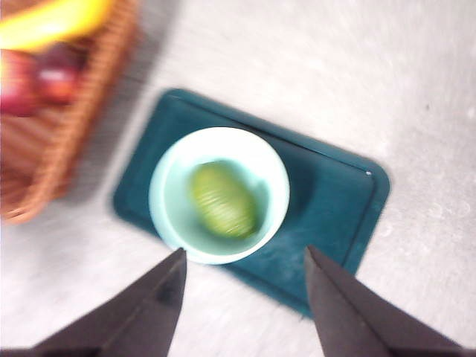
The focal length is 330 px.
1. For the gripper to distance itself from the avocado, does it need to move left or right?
right
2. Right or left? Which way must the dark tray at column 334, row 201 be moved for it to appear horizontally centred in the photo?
left
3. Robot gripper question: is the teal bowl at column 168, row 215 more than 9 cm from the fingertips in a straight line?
yes
